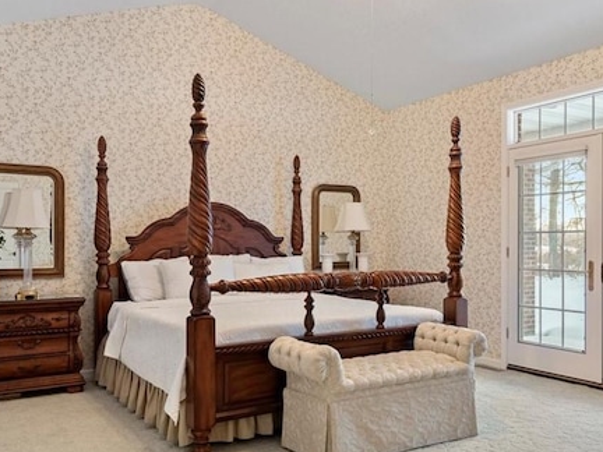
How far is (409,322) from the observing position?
3.97 metres

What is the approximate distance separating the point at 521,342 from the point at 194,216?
3445 mm

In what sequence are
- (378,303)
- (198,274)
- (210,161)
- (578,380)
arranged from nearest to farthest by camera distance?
(198,274), (378,303), (578,380), (210,161)

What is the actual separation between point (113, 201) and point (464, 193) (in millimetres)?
3348

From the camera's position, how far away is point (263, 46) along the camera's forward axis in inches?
239

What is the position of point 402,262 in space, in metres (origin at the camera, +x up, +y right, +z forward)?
(-0.41, 1.12, 6.55)

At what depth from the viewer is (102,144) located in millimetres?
4986

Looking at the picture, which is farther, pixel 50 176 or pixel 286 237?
pixel 286 237

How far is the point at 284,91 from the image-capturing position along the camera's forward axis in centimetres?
617

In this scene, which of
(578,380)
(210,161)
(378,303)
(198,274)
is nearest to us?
(198,274)

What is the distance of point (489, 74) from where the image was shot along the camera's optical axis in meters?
5.47

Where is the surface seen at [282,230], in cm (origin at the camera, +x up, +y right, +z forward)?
(-5, -20, 611)

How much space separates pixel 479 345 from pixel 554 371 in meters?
1.92

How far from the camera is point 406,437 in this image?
3.21m

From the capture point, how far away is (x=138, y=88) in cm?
537

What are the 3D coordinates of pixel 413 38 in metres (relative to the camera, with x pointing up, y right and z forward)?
(1.65, 0.99, 5.26)

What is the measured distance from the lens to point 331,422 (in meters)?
2.94

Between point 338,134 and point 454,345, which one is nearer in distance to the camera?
point 454,345

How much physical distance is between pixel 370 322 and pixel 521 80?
284 centimetres

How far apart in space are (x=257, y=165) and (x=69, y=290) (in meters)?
2.17

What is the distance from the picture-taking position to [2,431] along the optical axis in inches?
140

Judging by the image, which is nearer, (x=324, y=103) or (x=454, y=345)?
(x=454, y=345)

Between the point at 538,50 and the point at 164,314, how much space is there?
3.66 metres
